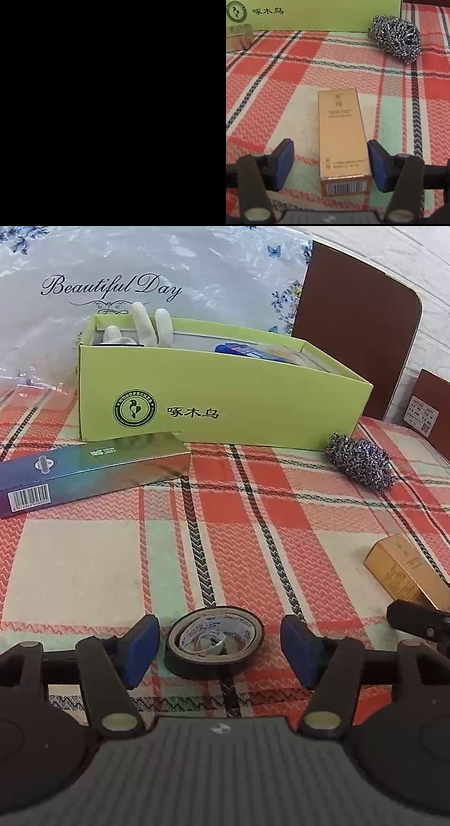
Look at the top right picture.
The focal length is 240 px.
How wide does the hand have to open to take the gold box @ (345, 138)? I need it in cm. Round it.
3 cm
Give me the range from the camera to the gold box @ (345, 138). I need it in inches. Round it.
5 in
